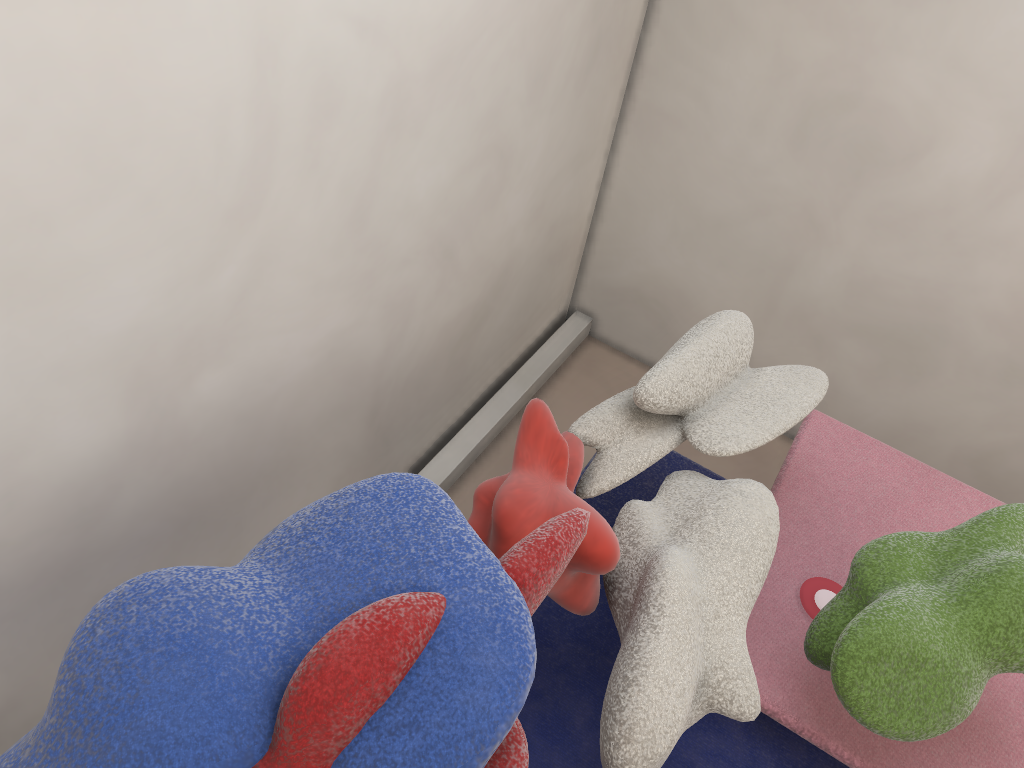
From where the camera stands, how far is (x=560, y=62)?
64.76 inches

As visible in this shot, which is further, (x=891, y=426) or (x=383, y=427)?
(x=891, y=426)

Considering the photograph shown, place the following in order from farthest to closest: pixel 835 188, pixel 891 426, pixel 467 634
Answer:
pixel 891 426 → pixel 835 188 → pixel 467 634

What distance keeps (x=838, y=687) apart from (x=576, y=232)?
1.589m

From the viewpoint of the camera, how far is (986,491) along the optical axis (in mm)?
2178

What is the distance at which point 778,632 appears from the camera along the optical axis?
134.0 centimetres

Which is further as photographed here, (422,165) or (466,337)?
(466,337)

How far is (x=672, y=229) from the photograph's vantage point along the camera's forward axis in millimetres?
2248

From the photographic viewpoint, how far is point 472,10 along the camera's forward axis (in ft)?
4.131

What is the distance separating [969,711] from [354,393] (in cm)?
118.0

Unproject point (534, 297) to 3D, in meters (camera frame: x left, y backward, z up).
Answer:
(-0.068, -2.262, 0.263)

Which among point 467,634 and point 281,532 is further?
point 281,532

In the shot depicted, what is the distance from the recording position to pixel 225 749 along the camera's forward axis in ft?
2.194

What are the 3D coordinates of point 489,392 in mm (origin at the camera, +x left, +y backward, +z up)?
(70, -2325, -27)

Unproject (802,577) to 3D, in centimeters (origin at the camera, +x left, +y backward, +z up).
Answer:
(-55.9, -143.2, -37.2)

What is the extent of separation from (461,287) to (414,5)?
72.7 cm

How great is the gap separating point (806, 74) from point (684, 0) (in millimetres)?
358

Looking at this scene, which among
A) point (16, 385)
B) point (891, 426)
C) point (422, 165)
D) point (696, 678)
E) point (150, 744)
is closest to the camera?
point (150, 744)

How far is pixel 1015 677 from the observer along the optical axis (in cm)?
134.8

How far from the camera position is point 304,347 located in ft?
4.289

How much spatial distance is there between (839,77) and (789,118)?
148mm

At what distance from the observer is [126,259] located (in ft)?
2.913

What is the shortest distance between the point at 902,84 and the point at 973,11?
189 mm
